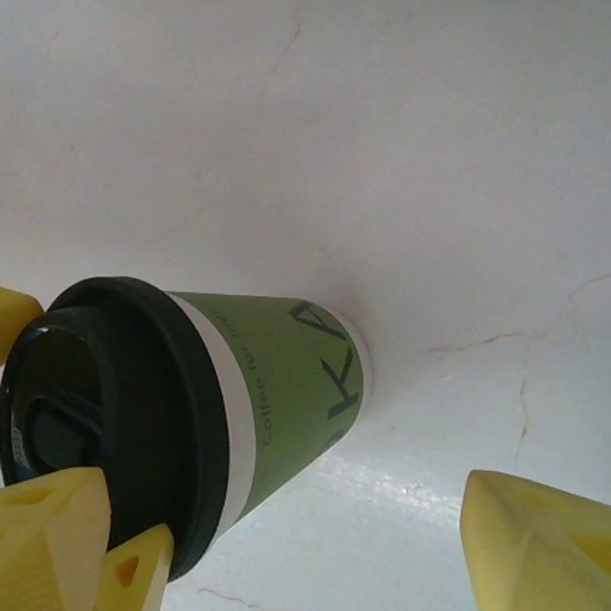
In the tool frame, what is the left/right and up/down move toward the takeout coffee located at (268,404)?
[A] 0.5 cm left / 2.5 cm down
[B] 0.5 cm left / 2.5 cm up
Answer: A
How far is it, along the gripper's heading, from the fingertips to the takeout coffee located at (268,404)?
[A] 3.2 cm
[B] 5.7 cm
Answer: B
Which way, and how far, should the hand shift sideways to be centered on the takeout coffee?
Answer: 0.5 cm left
